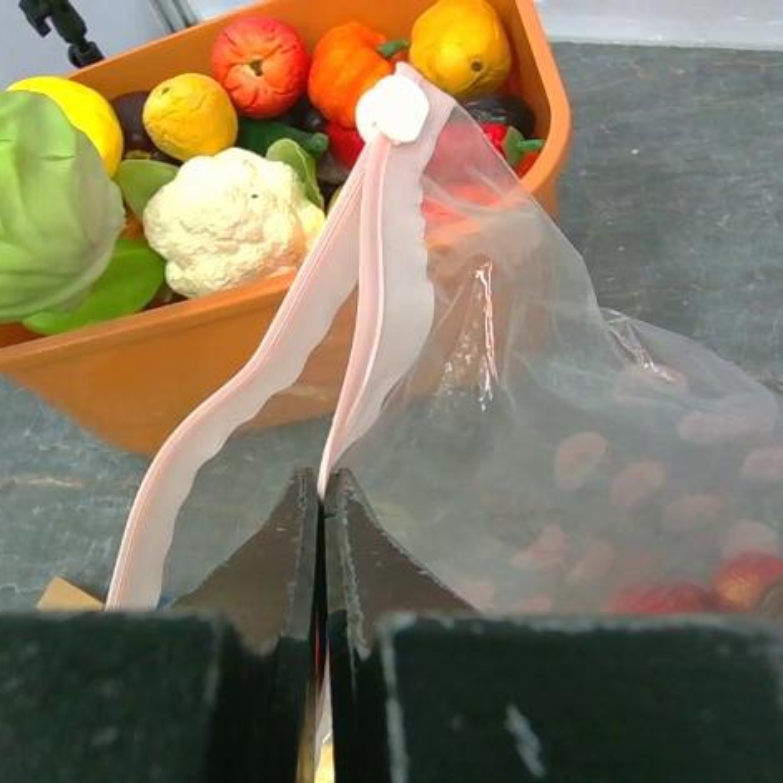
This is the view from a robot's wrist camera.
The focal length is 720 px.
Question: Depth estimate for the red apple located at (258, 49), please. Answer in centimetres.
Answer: 47.1

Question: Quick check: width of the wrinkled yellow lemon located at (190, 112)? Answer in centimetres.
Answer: 5.8

